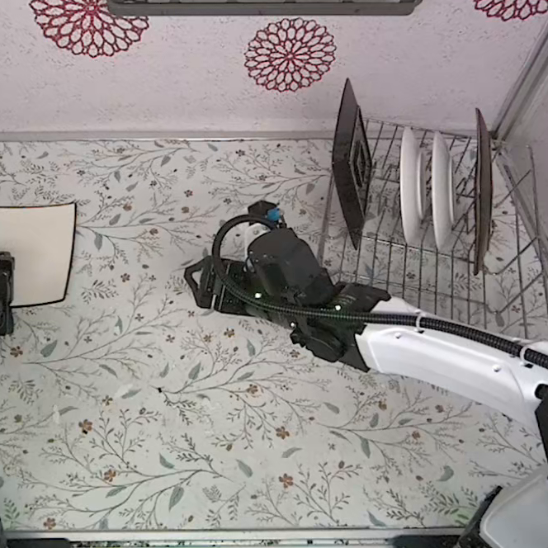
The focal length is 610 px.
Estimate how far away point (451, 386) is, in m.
0.549
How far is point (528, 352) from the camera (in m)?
0.489
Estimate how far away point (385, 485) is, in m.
0.827
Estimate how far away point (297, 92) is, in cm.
122.1
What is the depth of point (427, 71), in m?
1.174
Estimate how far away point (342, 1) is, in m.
0.954
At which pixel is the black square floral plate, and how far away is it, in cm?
(351, 158), 92.9 cm
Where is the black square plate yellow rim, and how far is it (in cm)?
(484, 158), 93.1 cm
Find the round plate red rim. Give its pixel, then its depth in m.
(443, 166), 0.982 m
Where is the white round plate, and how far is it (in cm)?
(412, 163), 98.2 cm
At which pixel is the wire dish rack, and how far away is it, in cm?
(456, 225), 101.3 cm
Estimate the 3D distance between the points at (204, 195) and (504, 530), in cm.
68.6
